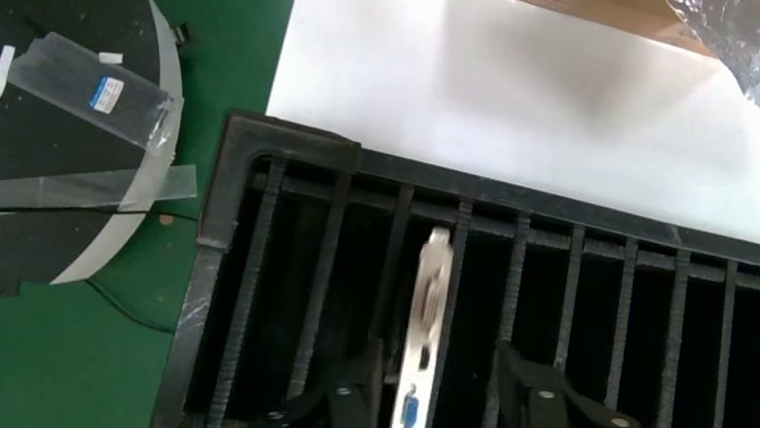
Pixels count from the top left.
Q: In the real world, how wide is the packaging @ [58, 72]?
A: 3.6 inches
Q: camera to the packaging @ [58, 72] distance pls
A: 31.7 inches
Q: Roughly how long would you say the packaging @ [58, 72] is?
A: 9.6 inches
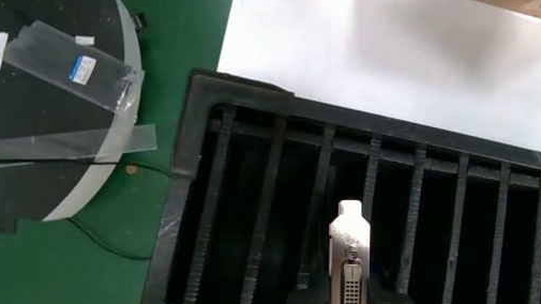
Q: camera to the packaging @ [42, 51] distance pls
A: 32.1 inches
